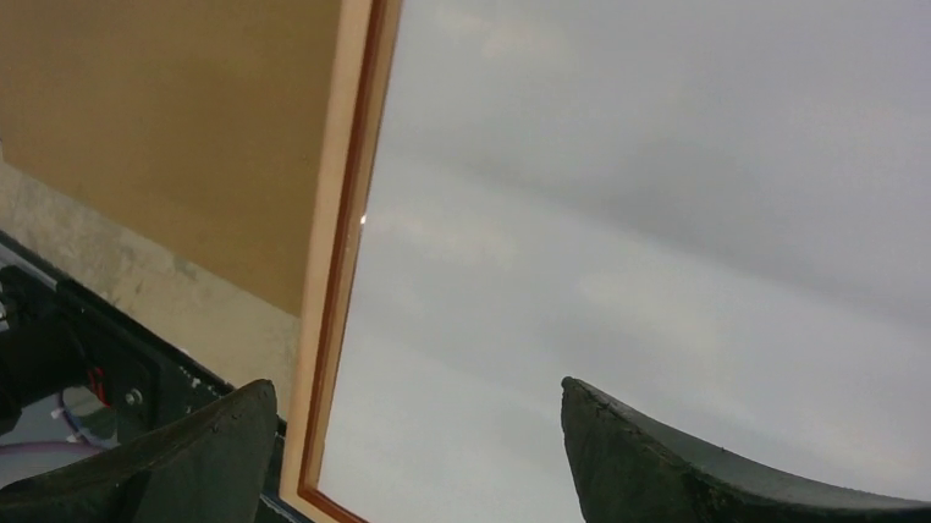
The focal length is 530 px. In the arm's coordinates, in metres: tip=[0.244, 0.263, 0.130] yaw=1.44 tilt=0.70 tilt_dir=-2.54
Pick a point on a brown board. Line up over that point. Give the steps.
Brown board: at (163, 94)
Spot straight below the gripper: (538, 291)
Gap right in the image ≈ -0.232 m
Gap up in the image ≈ 0.090 m
Image right, in the arm's axes = (cos(yaw), sin(yaw)) = (cos(1.44), sin(1.44)) = (0.130, 0.991)
Image up, in the arm's axes = (-sin(yaw), cos(yaw)) = (-0.991, 0.130)
Move = gap right × image right + gap up × image up = -0.232 × (0.130, 0.991) + 0.090 × (-0.991, 0.130) = (-0.119, -0.218) m
Goal = tip + move = (0.244, 0.263) + (-0.119, -0.218) = (0.125, 0.045) m
Distance to move = √((-0.119)² + (-0.218)²) = 0.248 m
Already lined up (within 0.02 m)? 0.248 ≥ 0.02, so no
